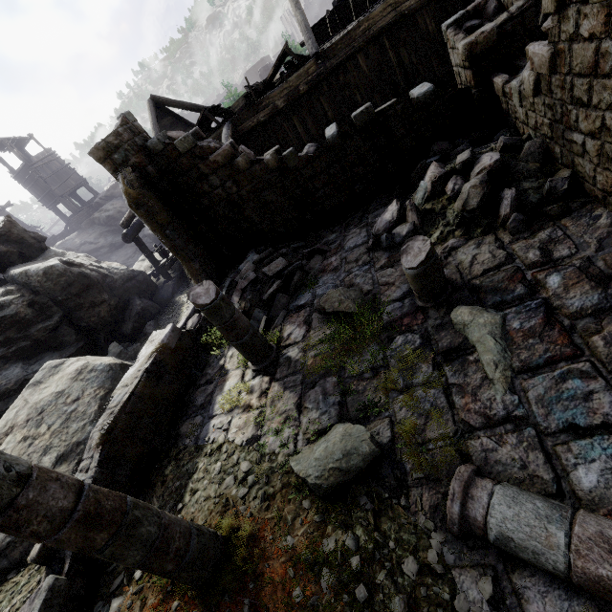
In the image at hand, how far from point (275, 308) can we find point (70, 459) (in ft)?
19.4

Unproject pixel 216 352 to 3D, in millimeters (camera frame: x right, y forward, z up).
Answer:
(-2381, 8148, -1235)

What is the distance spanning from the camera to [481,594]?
2.85 m

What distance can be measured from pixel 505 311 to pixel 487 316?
11.7 inches

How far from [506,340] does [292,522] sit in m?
3.89

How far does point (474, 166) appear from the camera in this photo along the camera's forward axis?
21.4 ft

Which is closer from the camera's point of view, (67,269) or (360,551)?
(360,551)

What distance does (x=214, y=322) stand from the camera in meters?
6.06

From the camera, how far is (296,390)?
589cm

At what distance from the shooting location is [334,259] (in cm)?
846

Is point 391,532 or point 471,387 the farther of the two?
point 471,387

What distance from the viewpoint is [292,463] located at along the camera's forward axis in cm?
466

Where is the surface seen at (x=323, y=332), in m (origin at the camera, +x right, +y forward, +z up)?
(0.38, 6.59, -0.57)

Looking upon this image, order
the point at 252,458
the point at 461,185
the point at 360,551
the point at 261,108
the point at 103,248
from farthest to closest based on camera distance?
the point at 103,248 → the point at 261,108 → the point at 461,185 → the point at 252,458 → the point at 360,551

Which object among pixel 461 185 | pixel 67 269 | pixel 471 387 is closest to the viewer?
pixel 471 387

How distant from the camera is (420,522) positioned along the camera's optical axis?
3473 millimetres

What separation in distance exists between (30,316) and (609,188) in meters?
16.7

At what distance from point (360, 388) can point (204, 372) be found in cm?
460

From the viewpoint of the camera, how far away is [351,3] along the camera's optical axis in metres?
16.6

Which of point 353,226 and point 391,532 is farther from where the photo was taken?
point 353,226

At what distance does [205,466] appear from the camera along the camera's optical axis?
18.7 feet

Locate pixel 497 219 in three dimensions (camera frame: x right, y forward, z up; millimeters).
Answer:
(3627, 5789, 1637)

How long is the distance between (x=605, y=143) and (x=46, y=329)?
53.4ft
